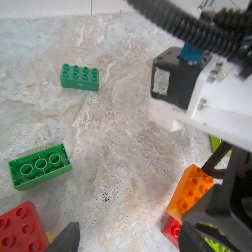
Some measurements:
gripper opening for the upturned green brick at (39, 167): 36 mm
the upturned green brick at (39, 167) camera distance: 187 mm
